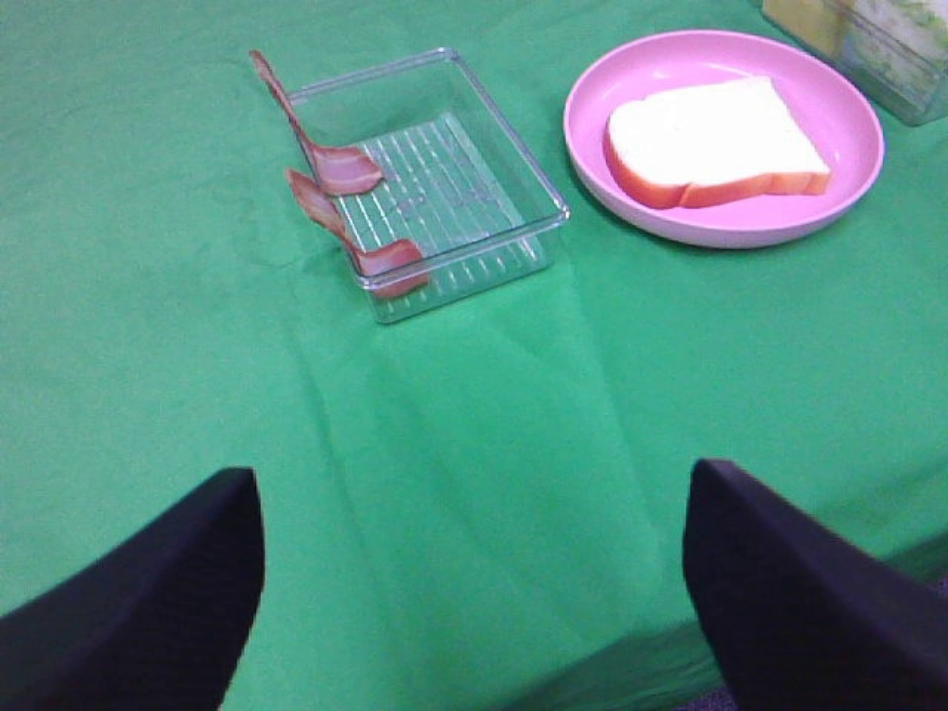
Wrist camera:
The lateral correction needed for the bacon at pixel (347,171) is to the left.
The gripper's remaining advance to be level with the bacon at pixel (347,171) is 17.1 inches.
